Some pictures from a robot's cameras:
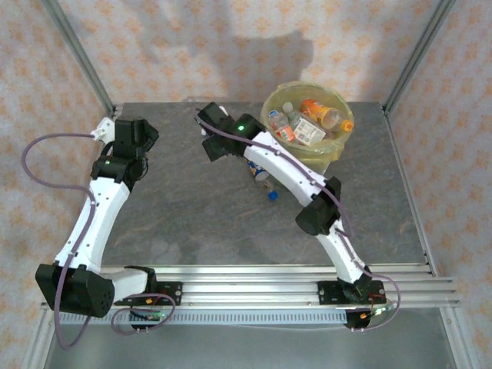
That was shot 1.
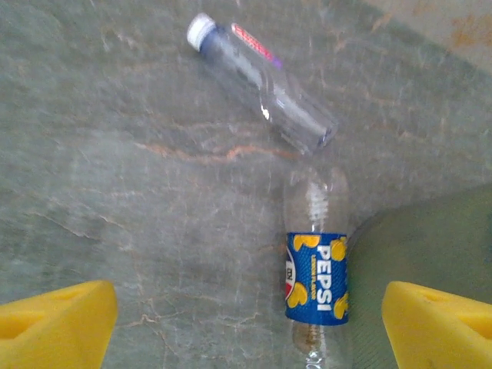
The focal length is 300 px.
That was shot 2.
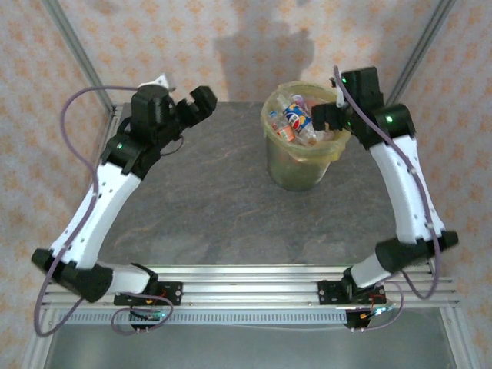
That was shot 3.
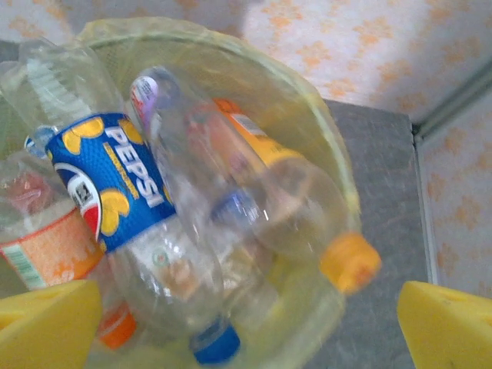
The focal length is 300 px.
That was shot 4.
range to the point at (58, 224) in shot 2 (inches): 11
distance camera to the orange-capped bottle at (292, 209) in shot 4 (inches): 7
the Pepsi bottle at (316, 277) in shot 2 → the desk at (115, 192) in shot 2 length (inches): 8
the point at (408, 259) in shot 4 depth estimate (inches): 19
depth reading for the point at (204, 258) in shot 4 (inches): 7
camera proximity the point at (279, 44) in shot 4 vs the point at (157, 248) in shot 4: point at (157, 248) in shot 4
